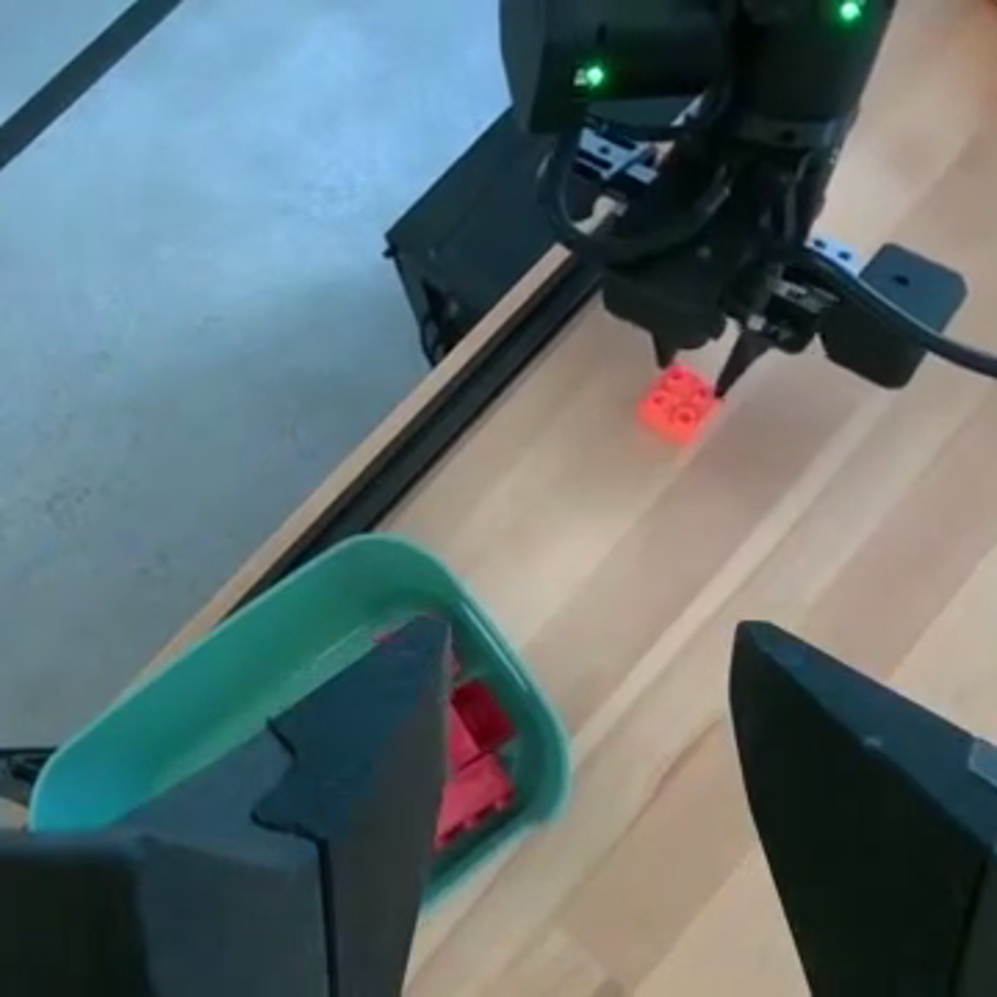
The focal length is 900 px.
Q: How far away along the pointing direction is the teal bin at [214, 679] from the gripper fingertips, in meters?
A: 0.260 m.
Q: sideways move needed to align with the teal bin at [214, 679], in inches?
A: Left 5.8 in.
